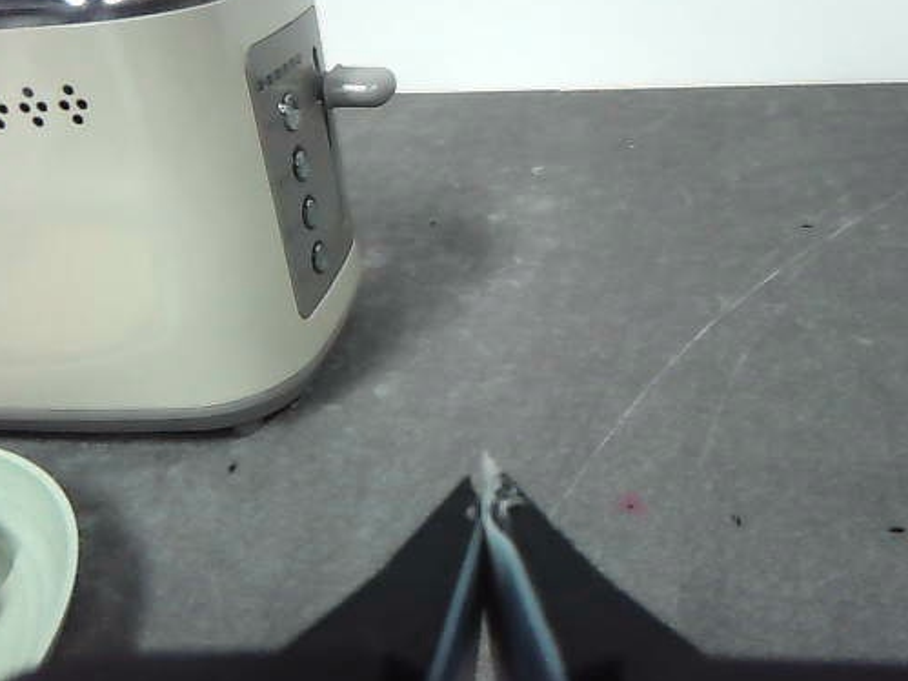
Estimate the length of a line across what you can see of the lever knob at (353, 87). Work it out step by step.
Actual size ≈ 3.0 cm
Edges: (322, 87), (395, 87)
Size in the image = 395 - 322 = 73 px
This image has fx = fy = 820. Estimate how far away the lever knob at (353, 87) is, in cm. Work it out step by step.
Depth = focal length × actual size / size in the image = 820 × 3.0 / 73 = 33.7 cm
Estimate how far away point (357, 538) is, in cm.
29.6
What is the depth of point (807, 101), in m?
0.67
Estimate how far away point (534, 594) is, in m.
0.09
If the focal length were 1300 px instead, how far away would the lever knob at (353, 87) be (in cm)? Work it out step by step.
Depth = focal length × actual size / size in the image = 1300 × 3.0 / 73 = 53.4 cm
